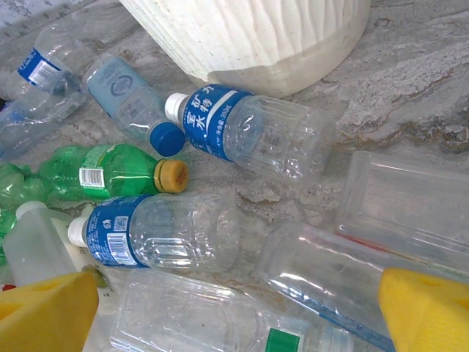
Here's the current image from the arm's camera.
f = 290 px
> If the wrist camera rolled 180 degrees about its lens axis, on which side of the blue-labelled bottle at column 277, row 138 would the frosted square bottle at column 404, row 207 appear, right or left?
Left.
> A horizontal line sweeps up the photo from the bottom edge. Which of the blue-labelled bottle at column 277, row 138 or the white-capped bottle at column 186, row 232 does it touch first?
The white-capped bottle.
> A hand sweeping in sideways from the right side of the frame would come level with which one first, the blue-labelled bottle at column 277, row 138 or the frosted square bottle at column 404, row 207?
The frosted square bottle.
